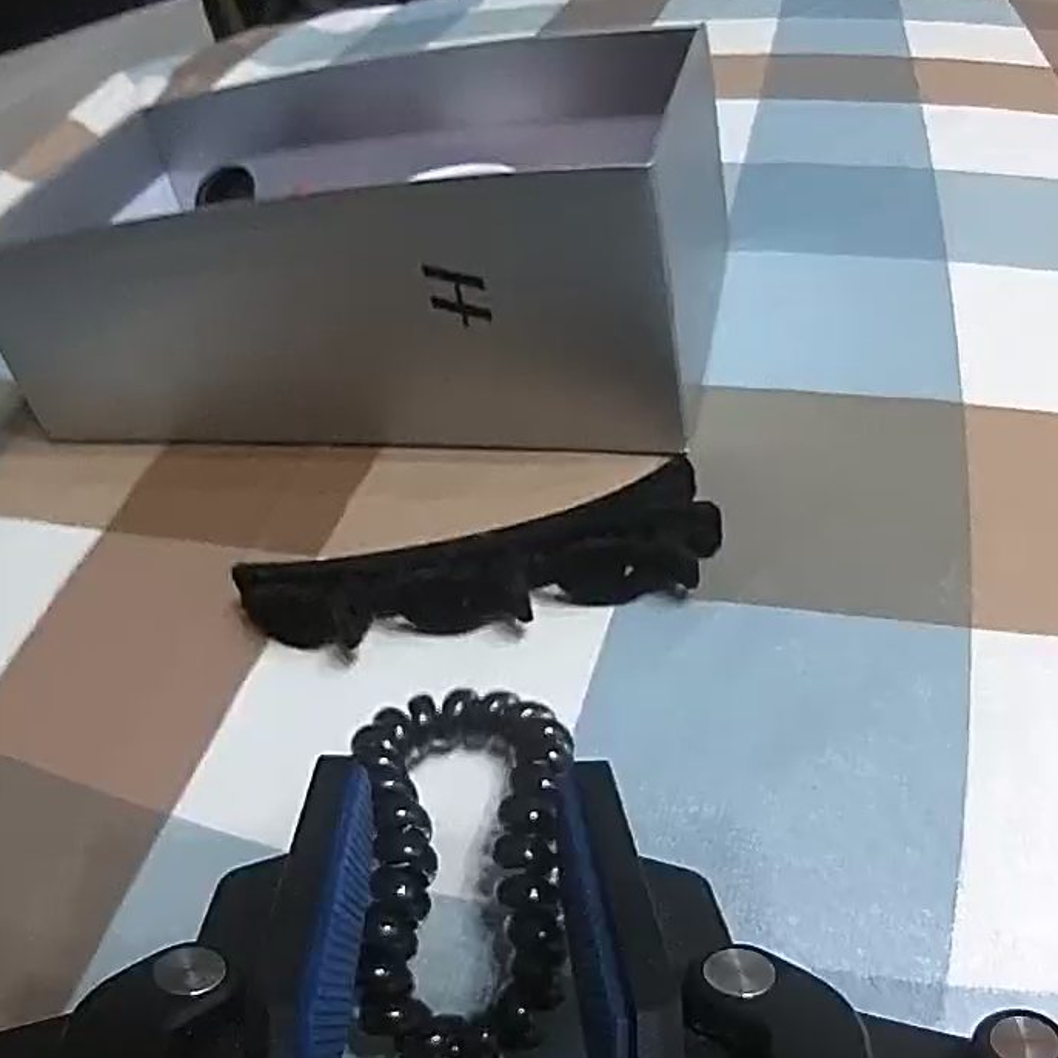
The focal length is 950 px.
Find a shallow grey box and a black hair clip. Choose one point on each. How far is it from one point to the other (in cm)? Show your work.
Shallow grey box: pixel (539, 304), depth ≈ 17.4 cm
Black hair clip: pixel (652, 533), depth ≈ 16.3 cm
Offset in the image plane ≈ 4.7 cm
Depth offset = 17.4 − 16.3 = 1.1 cm
Straight-line distance = √(offset in the image plane² + depth offset²) = √(4.7² + 1.1²) = 4.8 cm
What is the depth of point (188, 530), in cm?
21.1
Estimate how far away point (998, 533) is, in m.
0.156
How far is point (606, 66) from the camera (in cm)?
22.3
